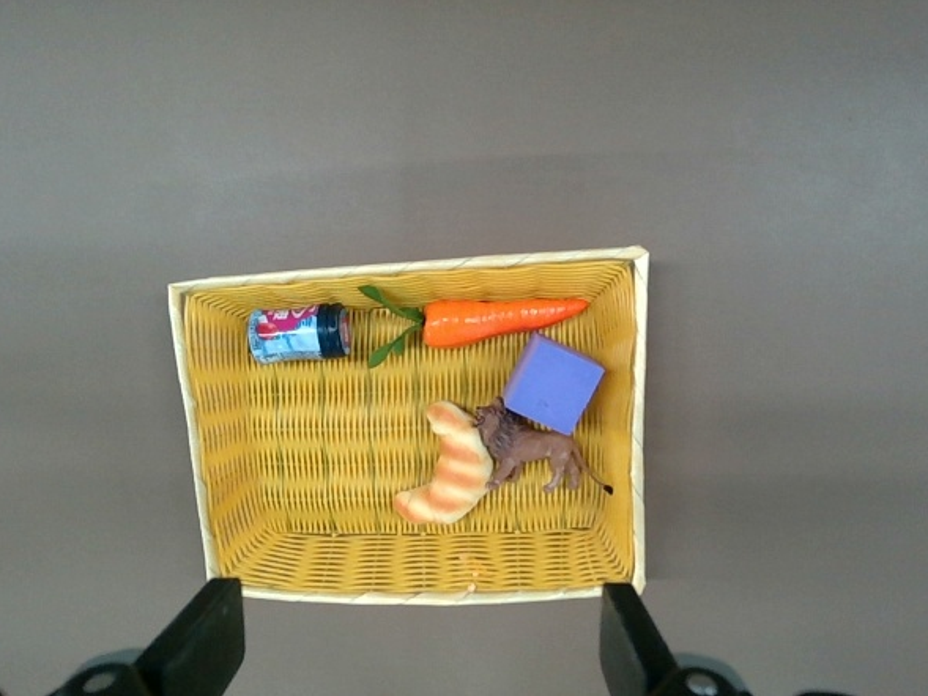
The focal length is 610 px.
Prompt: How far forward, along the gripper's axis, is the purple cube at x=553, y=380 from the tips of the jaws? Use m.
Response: 0.331 m

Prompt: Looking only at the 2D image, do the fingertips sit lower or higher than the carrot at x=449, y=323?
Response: lower

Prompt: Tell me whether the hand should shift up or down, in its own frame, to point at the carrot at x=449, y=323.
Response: up

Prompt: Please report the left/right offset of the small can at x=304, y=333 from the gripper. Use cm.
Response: left 12.3 cm

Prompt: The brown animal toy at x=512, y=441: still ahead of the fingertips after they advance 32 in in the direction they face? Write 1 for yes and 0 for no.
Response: 0

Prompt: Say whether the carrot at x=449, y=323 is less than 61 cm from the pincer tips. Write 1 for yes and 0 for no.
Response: 1

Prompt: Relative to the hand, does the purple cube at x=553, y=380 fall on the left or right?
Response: right

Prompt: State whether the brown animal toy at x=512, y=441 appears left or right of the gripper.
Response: right

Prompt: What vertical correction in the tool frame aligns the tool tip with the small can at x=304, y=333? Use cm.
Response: up 5.3 cm

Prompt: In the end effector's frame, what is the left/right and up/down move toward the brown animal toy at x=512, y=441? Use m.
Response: right 0.053 m; down 0.042 m

